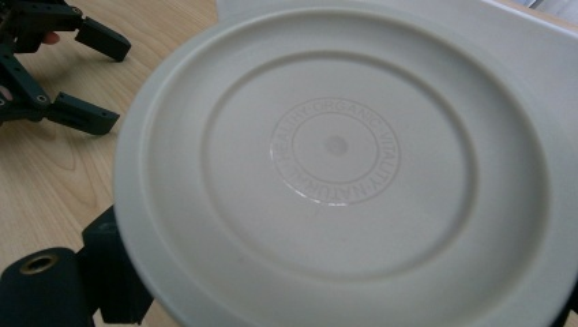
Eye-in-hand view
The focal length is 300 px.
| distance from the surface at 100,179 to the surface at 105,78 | 4.6 in |
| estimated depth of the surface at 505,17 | 7.2 in |
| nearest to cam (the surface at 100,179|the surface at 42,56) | the surface at 100,179 |
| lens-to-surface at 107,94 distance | 10.3 in |
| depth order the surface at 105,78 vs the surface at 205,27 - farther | the surface at 205,27 |
